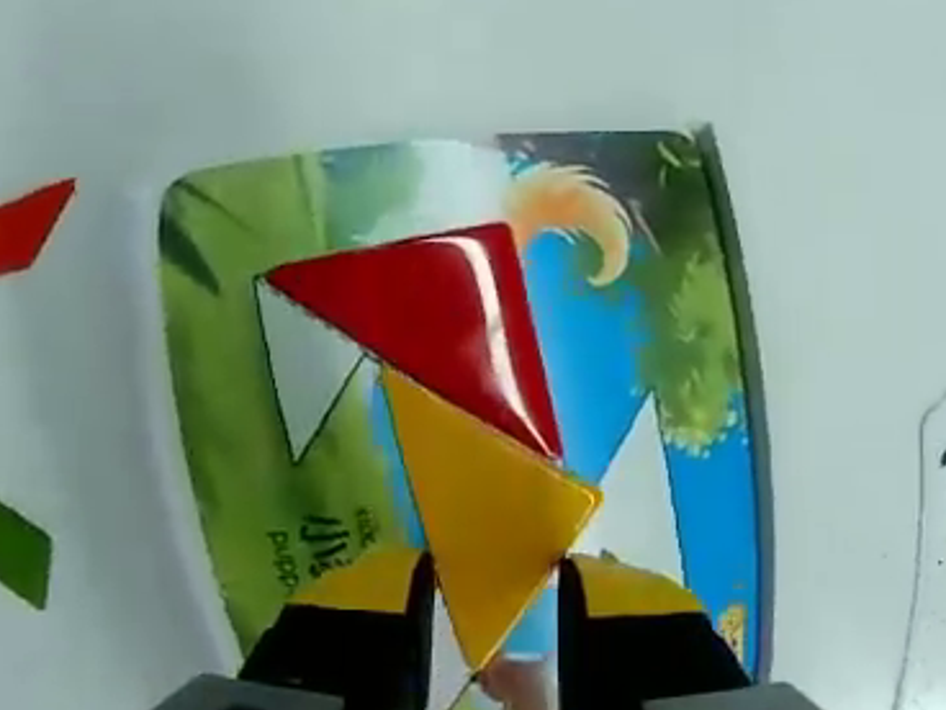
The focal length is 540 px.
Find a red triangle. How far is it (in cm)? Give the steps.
Location: (438, 307)
Endpoints: (408, 374), (498, 224)
Size in pixels = sqrt((498 - 408)**2 + (374 - 224)**2) = 175 px
Actual size ~ 4.3 cm
Distance from the camera = focal length * actual size / size in pixels = 540 * 4.3 / 175 = 13.3 cm
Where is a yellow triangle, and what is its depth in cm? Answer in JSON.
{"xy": [499, 513], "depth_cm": 12.1}
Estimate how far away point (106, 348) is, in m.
0.13
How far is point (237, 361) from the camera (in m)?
0.12
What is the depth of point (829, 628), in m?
0.18
